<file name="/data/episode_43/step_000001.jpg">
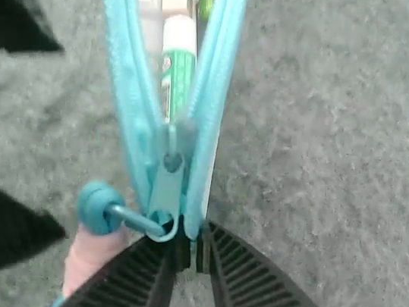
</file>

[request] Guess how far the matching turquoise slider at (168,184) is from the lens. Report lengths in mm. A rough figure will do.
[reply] About 115 millimetres.
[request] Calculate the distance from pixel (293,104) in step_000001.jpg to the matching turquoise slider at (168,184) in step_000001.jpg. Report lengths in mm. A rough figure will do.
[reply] About 152 millimetres.
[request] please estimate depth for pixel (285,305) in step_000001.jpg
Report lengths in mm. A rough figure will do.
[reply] About 85 millimetres.
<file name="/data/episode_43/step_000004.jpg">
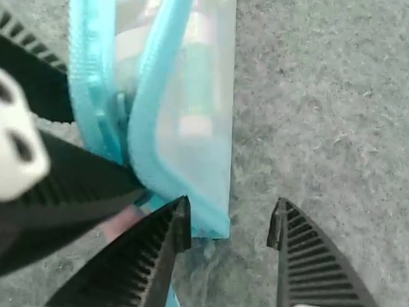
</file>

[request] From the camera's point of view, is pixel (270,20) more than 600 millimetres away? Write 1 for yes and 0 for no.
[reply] 0
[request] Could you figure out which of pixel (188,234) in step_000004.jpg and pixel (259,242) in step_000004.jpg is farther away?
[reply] Pixel (259,242) in step_000004.jpg.
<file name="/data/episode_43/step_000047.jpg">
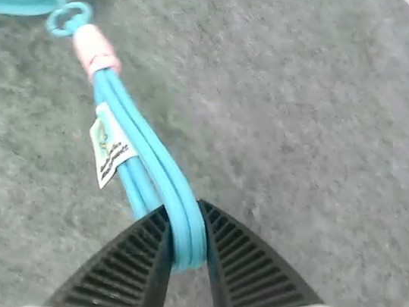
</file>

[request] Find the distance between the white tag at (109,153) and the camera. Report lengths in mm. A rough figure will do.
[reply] About 144 millimetres.
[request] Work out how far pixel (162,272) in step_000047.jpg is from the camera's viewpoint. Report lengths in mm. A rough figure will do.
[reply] About 104 millimetres.
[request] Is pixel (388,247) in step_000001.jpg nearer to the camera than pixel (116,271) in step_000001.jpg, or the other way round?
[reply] Pixel (116,271) in step_000001.jpg.
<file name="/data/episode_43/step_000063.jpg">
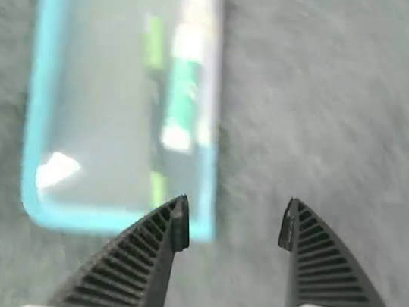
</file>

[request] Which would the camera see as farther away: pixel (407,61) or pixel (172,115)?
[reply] Pixel (407,61).
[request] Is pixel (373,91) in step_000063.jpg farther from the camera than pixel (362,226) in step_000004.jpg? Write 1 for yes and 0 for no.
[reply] 1
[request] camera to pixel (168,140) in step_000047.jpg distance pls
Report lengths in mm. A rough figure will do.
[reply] About 244 millimetres.
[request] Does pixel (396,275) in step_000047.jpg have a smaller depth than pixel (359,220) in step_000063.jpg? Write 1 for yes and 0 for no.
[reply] 0
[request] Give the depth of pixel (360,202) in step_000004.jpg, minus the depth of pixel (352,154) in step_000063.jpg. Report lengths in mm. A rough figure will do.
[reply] -57 millimetres.
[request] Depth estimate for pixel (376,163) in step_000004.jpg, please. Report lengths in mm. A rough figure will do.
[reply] About 233 millimetres.
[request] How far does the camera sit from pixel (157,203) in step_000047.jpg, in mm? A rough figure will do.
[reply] About 131 millimetres.
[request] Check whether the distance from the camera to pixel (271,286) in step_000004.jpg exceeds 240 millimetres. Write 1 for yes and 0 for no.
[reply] 0
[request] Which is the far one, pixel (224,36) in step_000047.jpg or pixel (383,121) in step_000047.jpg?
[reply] Pixel (383,121) in step_000047.jpg.
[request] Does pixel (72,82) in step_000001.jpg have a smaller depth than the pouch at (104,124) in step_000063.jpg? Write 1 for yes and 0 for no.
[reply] 1
